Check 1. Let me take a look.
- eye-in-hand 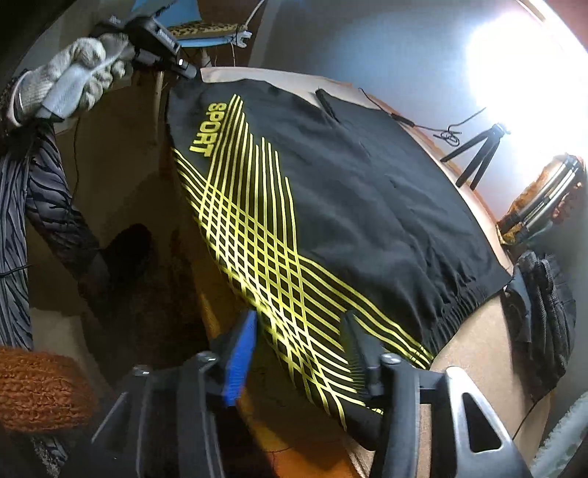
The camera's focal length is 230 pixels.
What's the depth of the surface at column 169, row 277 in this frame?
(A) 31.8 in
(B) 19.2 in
(B) 19.2 in
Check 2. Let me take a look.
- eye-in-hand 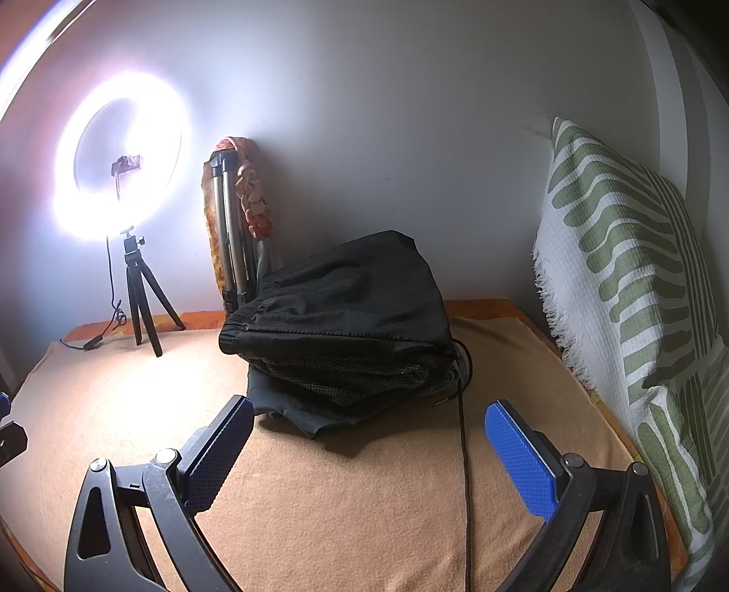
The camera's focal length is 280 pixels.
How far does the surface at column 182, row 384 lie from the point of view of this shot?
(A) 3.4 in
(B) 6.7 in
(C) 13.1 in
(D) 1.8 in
(C) 13.1 in
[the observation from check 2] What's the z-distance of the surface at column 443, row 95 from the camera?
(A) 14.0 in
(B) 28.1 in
(A) 14.0 in
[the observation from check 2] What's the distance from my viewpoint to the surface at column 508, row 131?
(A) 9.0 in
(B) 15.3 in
(B) 15.3 in
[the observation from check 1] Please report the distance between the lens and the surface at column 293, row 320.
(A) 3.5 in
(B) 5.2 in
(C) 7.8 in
(B) 5.2 in
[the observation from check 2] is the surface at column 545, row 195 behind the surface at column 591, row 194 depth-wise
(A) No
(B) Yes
(B) Yes
